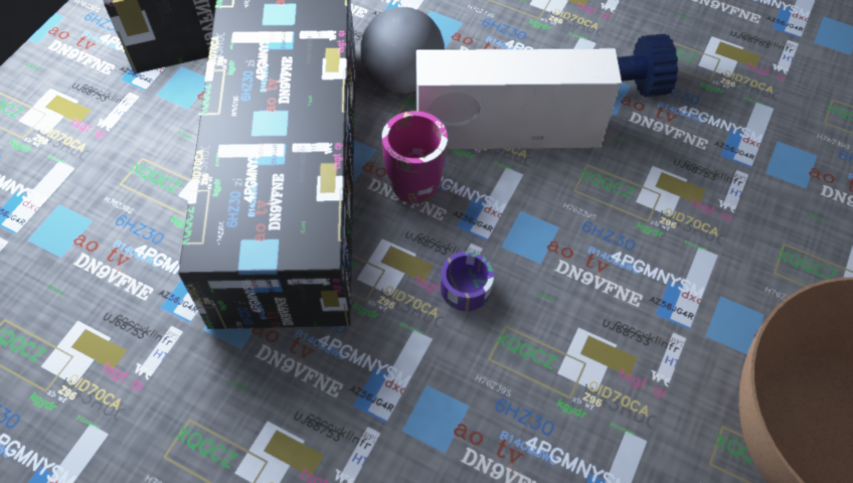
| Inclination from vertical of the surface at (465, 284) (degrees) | 90 |
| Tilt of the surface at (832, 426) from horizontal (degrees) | 0 |
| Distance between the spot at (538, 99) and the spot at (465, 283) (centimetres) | 14 |
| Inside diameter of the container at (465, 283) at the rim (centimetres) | 3 |
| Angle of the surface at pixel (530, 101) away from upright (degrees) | 0 |
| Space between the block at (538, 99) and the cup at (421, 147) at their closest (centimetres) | 1 |
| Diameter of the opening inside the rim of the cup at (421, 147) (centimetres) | 4 |
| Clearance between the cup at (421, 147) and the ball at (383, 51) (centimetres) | 5 |
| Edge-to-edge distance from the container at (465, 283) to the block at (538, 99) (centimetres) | 10 |
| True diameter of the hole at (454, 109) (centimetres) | 4 |
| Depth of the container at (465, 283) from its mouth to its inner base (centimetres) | 2 |
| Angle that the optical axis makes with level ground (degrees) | 60 |
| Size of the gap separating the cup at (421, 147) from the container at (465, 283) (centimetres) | 6 |
